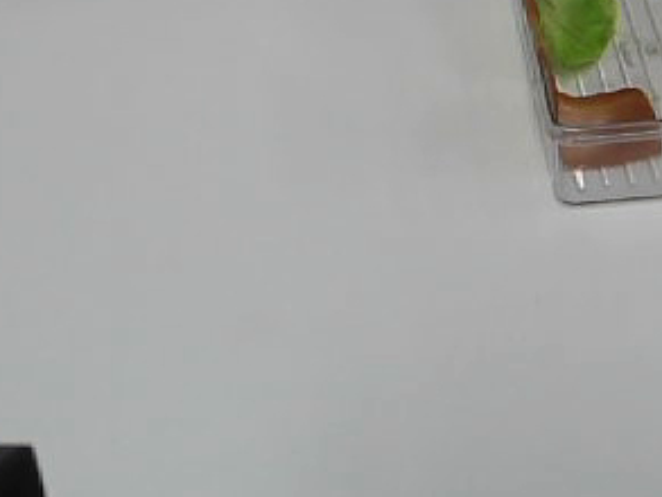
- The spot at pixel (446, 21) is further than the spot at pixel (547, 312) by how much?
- approx. 0.117m
